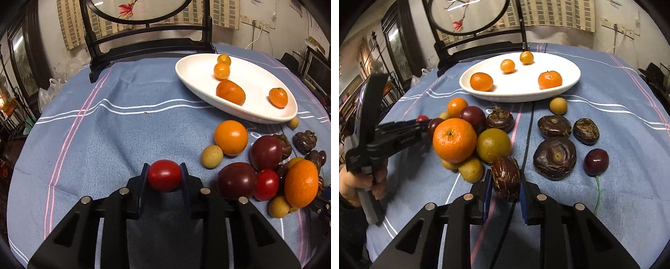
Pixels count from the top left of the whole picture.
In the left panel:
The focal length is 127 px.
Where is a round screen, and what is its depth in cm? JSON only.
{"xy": [149, 48], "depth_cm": 30.1}
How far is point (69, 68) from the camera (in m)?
0.73
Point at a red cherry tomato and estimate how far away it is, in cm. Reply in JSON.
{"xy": [164, 175], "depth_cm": 9.7}
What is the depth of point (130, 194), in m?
0.08
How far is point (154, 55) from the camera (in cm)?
33.5
